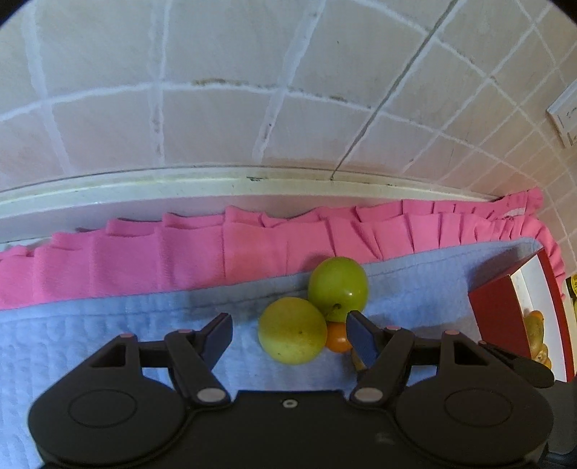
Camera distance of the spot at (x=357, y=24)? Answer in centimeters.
10.4 centimeters

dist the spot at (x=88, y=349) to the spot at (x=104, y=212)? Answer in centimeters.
10.4 centimeters

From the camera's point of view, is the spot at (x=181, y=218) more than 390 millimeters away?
No

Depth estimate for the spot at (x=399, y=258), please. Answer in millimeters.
253 millimeters

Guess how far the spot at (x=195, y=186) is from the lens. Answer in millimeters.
197 millimeters

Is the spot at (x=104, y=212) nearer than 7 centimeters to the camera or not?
No

